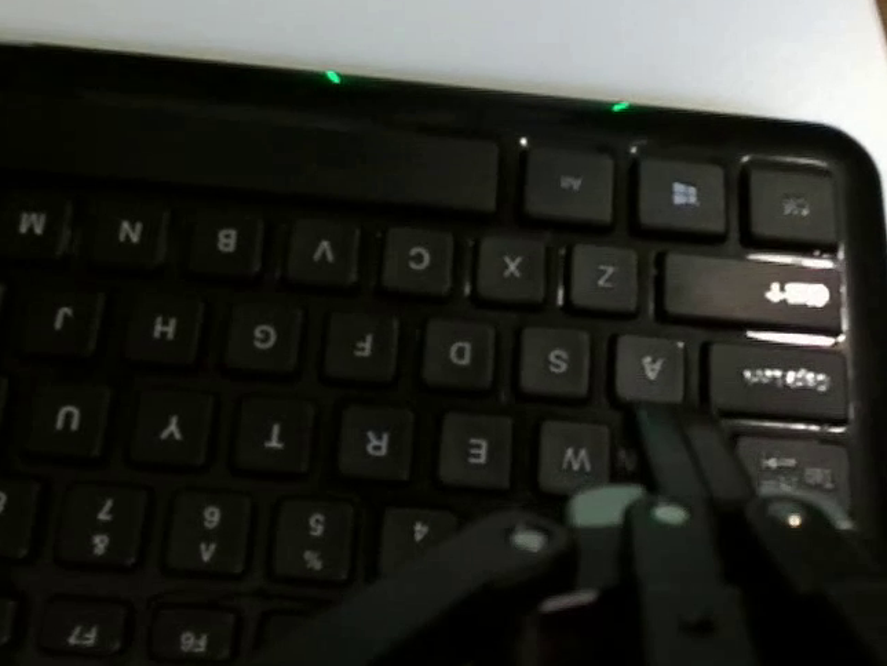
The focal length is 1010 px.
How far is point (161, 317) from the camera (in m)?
0.196
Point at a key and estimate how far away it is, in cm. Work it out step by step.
Position in the image: (277, 436)
Opposite edges: (236, 433), (312, 440)
Size in the image = sqrt((312 - 236)**2 + (440 - 433)**2) = 76 px
True size ~ 1.4 cm
Depth = focal length * true size / size in the image = 1010 * 1.4 / 76 = 18.6 cm
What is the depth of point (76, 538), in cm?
18.2
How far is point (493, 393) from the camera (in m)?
0.197
